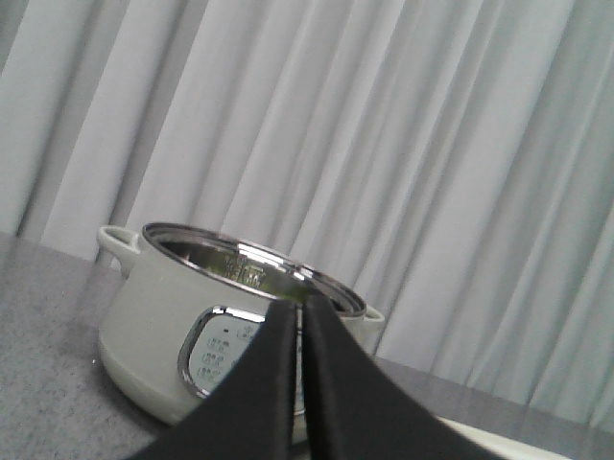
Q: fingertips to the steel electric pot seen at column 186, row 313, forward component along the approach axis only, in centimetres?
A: roughly 21.9 centimetres
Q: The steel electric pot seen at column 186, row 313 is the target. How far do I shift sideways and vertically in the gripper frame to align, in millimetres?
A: 82 millimetres to the left / 142 millimetres down
